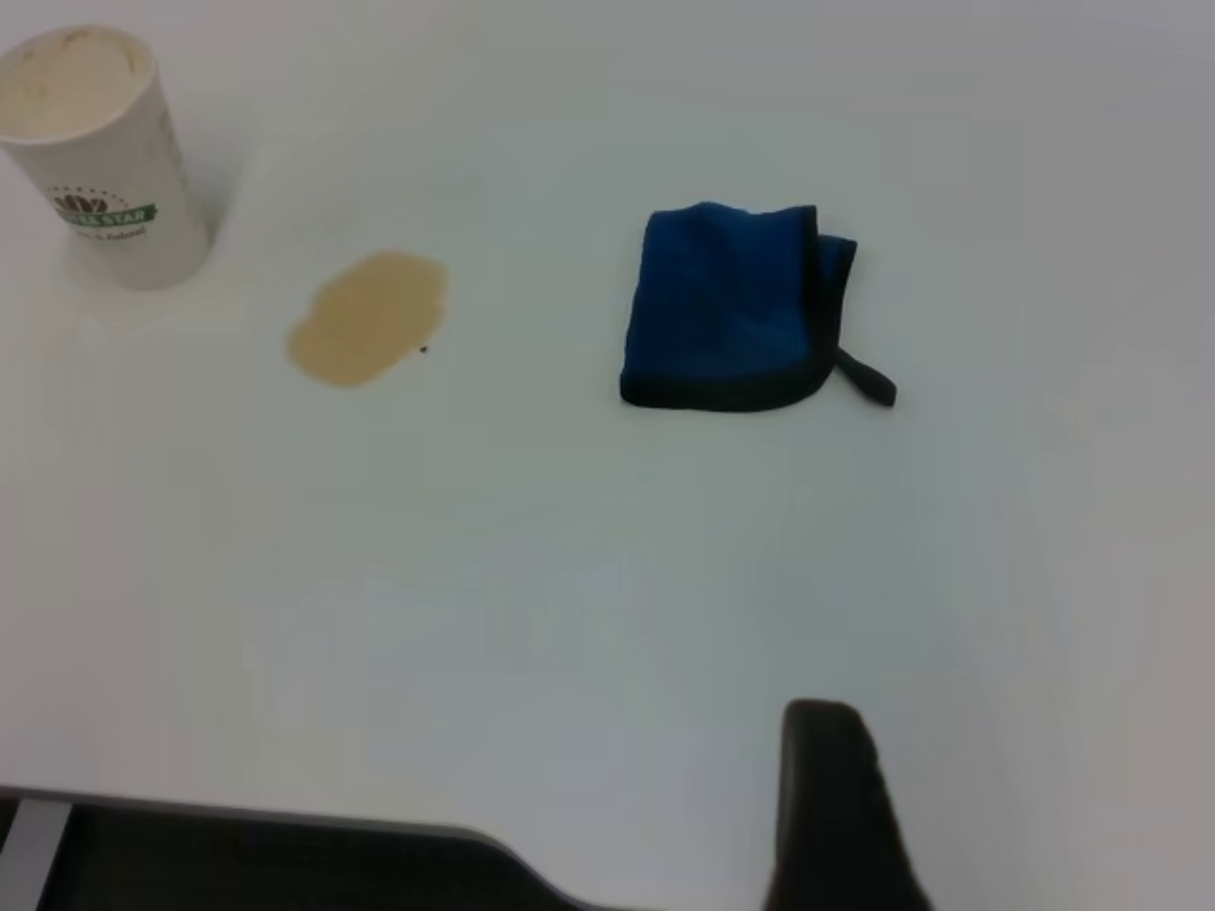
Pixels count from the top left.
Q1. Tell me the coordinates of the cup in the camera's frame of reference, where the axes are x right, y down, z forward, in millimetres.
A1. (-245, -162, 559)

Q2. Estimate the offset from the camera to the stain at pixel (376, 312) in millimetres, expressed along x right, y down, z forward.
A2. (-119, -83, 623)

Q3. Tell me the coordinates of the blue rag in the camera's frame of reference, where the axes are x right, y down, z forward, in millimetres.
A3. (74, -91, 596)

